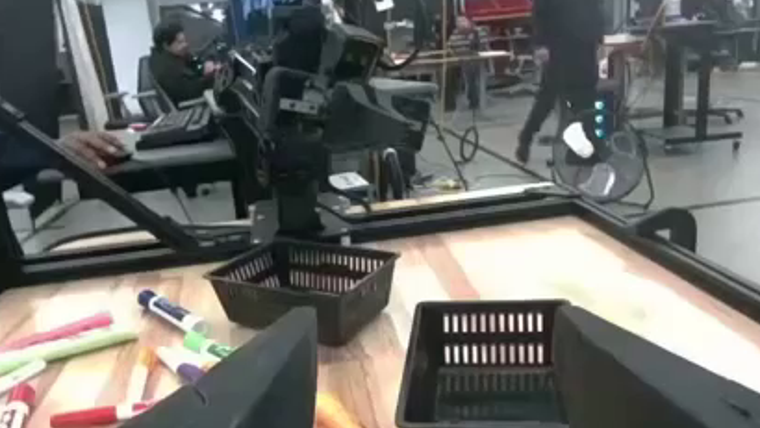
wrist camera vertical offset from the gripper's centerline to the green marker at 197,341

In the gripper frame, the vertical correction needed to align with the green marker at 197,341 is 0.218 metres down.

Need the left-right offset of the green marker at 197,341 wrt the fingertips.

I need to move sideways to line up with the green marker at 197,341, and the move is 0.166 metres to the left.

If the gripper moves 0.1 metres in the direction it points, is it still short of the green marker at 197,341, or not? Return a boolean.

true

